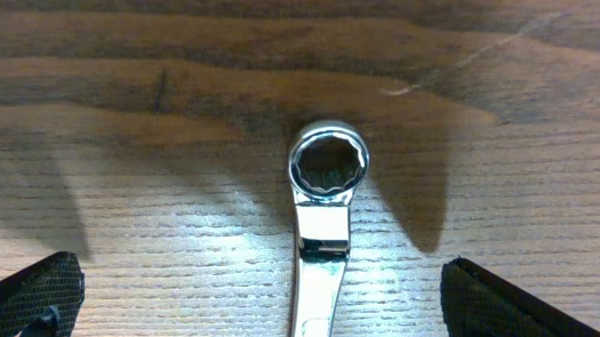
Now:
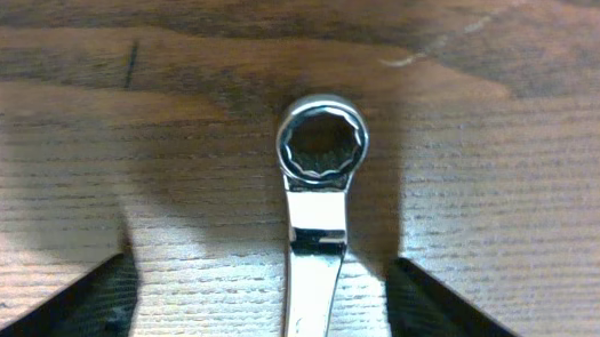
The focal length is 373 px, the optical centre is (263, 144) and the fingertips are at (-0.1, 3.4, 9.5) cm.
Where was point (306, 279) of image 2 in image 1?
[311, 285]
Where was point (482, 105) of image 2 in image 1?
[471, 130]
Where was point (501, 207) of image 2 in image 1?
[490, 221]
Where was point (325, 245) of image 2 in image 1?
[326, 253]
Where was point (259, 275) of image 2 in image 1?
[268, 281]
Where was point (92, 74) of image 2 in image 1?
[125, 99]
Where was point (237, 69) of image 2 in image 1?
[253, 96]
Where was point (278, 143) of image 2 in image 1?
[289, 162]
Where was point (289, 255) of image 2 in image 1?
[298, 262]
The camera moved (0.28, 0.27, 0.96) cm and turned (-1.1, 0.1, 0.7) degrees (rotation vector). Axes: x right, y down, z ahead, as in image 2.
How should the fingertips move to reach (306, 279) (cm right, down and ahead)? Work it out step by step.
Same point in image 1: (311, 285)
Lens distortion: small
Without the rotation = (311, 285) rotated by (1.1, -0.1, -0.7) degrees = (312, 276)
Disparity in x = 312 - 306 = 6 px, too small to triangulate
Estimated depth ≈ 8.2 cm
Right of the camera = (x - centre x) × depth / focal length = (306 - 263) × 8.2 / 373 = 0.9 cm
Down from the camera = (y - centre y) × depth / focal length = (279 - 144) × 8.2 / 373 = 3.0 cm
From the fingertips = (right, down, depth) - fingertips = (0.9, 3.0, 8.2) - (-0.1, 3.4, 9.5) = (1.0, -0.4, -1.3) cm
Would the fingertips close on that exact spot? yes
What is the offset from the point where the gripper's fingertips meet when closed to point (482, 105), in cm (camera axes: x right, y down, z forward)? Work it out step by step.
Same point in image 1: (471, 130)
Lens distortion: small
Without the rotation = (471, 130) rotated by (1.1, -0.1, -0.7) degrees = (470, 120)
Disparity in y = 120 - 105 = 15 px
Pixels from centre = 120 - 144 = -24 px
Depth = (focal length × move down - pixels from centre × move ahead) / disparity = (373 × 0.27 - (-24) × 0.96) / 15 = (100.71 - (-23.04)) / 15 = 123.75 / 15 = 8.2 cm
Right of the camera = (x - centre x) × depth / focal length = (482 - 263) × 8.2 / 373 = 4.8 cm
Down from the camera = (y - centre y) × depth / focal length = (105 - 144) × 8.2 / 373 = -0.9 cm
From the fingertips = (right, down, depth) - fingertips = (4.8, -0.9, 8.2) - (-0.1, 3.4, 9.5) = (4.9, -4.3, -1.3) cm
Would the fingertips close on that exact spot? no
